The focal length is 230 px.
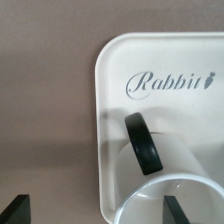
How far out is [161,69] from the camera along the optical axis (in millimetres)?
223

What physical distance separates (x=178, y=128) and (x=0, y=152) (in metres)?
0.19

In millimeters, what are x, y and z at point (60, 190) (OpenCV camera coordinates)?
(-59, 91, 264)

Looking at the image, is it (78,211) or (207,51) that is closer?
(207,51)

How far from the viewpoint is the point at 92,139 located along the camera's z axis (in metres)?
0.25

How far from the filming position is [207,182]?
16.3cm

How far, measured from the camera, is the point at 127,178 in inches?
7.42

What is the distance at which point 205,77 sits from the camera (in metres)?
0.23

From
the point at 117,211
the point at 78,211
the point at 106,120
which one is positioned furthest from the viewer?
the point at 78,211

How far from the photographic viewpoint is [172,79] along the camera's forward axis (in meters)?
0.23

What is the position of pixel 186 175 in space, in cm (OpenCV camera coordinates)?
(5.3, 4.5, 16.3)

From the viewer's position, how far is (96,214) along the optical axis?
277mm

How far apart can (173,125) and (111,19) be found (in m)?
0.12

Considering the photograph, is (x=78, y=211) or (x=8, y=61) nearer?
(x=8, y=61)

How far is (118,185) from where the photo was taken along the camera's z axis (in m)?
0.20

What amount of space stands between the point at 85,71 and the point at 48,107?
52mm

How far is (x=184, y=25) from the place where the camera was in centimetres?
21.4

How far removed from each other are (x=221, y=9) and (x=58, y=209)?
273 mm

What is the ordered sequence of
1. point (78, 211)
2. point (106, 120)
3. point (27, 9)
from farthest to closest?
point (78, 211) > point (106, 120) > point (27, 9)

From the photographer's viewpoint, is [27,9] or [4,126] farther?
[4,126]

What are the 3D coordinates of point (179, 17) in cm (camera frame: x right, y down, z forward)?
(6.1, -8.5, 21.1)

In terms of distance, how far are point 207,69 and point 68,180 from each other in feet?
0.62

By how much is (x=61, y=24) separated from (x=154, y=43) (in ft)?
0.28
